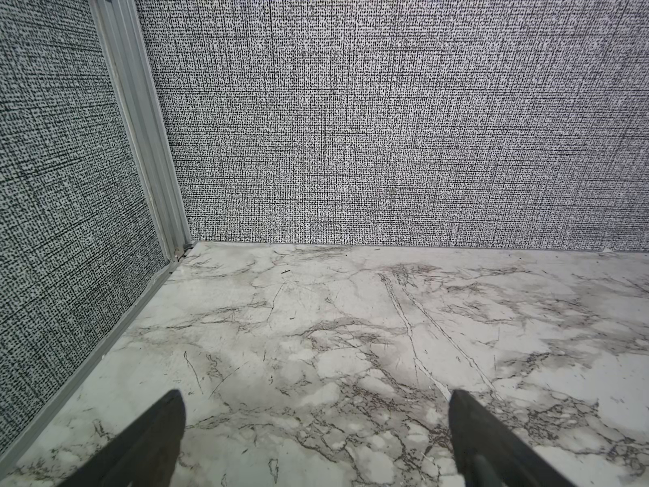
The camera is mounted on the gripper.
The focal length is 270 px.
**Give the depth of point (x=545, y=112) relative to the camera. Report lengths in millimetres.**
About 460 millimetres.

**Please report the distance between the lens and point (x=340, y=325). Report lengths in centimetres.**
It's about 33.8 centimetres away.

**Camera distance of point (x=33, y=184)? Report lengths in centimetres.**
Around 28.5 centimetres.

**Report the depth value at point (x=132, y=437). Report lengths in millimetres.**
67 millimetres, roughly.

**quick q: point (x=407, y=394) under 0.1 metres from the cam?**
No

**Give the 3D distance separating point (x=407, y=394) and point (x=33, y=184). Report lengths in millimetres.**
roughly 445 millimetres

